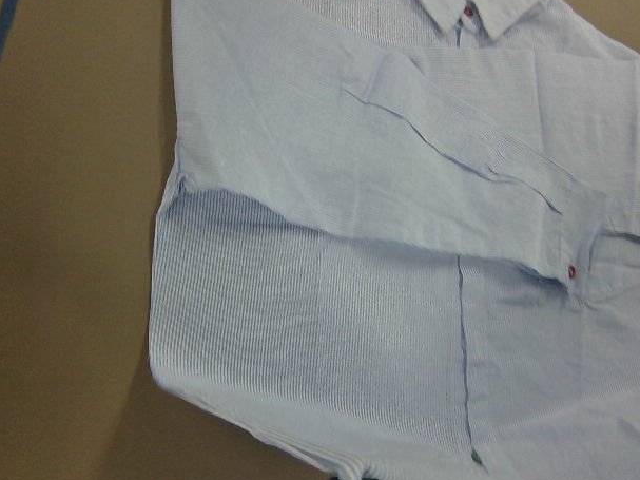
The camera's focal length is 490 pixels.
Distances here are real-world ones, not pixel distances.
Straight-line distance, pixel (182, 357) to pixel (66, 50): 24.9 cm.
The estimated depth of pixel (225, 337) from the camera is 37.5 cm.
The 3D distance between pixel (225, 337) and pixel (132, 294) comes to 7.5 cm.
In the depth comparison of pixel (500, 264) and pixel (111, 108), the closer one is pixel (111, 108).
